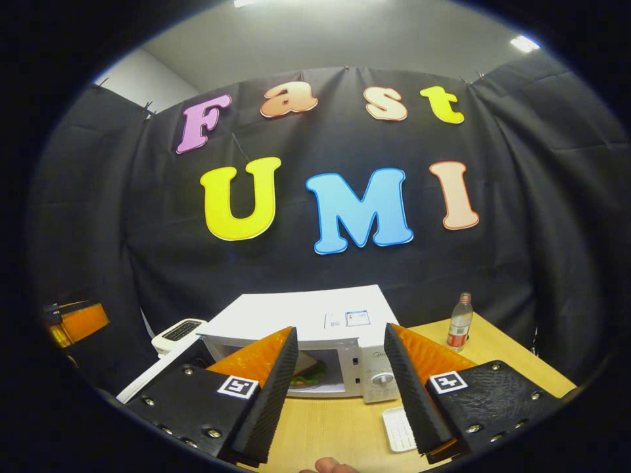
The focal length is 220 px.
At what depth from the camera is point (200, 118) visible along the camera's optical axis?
67.4cm

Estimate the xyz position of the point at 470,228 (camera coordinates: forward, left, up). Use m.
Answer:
(0.678, -0.615, 0.042)

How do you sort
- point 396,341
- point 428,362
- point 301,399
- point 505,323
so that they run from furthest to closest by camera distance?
point 505,323, point 301,399, point 396,341, point 428,362

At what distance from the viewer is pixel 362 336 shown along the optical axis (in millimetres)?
318

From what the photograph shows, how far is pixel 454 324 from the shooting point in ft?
1.45

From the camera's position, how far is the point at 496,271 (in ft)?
2.11

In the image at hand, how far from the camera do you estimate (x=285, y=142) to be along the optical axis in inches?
27.25

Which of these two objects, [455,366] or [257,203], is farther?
[257,203]

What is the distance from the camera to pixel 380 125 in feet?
2.30

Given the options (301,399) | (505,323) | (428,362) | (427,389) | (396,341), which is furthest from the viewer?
(505,323)

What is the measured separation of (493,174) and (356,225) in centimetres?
70.7

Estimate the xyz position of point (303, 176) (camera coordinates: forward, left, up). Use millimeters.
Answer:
(711, 45, 238)

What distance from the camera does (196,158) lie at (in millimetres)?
680

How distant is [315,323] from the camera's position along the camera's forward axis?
0.39m

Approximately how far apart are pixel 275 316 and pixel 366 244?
425 millimetres

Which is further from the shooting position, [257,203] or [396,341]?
[257,203]

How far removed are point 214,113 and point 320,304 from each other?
36.26 inches

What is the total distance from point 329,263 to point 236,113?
0.78 metres

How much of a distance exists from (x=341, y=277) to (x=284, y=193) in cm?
38.7

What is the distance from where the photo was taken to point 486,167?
664mm

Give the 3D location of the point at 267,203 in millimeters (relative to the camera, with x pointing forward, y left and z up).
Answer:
(693, 164, 127)

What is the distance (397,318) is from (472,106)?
1.23 metres

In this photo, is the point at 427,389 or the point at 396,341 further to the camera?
the point at 396,341
